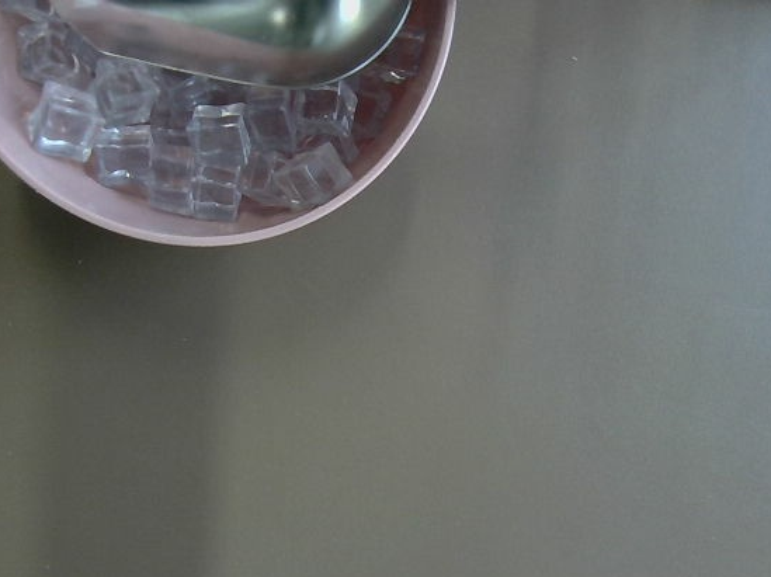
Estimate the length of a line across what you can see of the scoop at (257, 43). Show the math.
Actual size ≈ 12.4 cm
Edge pixels: (91, 43), (388, 43)
Size in pixels = 388 - 91 = 297 px
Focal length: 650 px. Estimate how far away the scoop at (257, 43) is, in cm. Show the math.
Depth = focal length · actual size / size in pixels = 650 · 12.4 / 297 = 27.1 cm
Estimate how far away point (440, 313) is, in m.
0.35
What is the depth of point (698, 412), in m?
0.37
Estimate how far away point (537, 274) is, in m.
0.36
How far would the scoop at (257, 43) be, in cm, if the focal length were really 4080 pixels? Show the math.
Depth = focal length · actual size / size in pixels = 4080 · 12.4 / 297 = 170.3 cm
